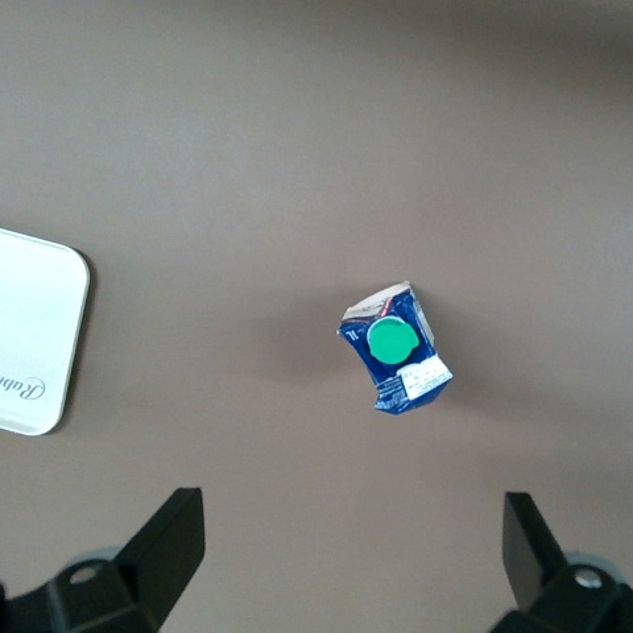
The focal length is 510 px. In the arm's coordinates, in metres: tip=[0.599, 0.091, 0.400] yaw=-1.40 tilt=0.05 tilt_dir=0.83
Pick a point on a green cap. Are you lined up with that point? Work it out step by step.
Green cap: pixel (393, 339)
Spot straight below the gripper: (383, 377)
Error right in the picture ≈ 0.008 m
Error up in the picture ≈ 0.028 m
Picture right, in the arm's axes = (cos(yaw), sin(yaw)) = (cos(-1.40), sin(-1.40)) = (0.170, -0.985)
Picture up, in the arm's axes = (-sin(yaw), cos(yaw)) = (0.985, 0.170)
Move = error right * picture right + error up * picture up = 0.008 * (0.170, -0.985) + 0.028 * (0.985, 0.170) = (0.029, -0.003) m
Goal = tip + move = (0.599, 0.091) + (0.029, -0.003) = (0.628, 0.088) m
Length of the move = sqrt(0.029^2 + (-0.003)^2) = 0.029 m
Lined up (within 0.02 m)? 0.029 >= 0.02, so no
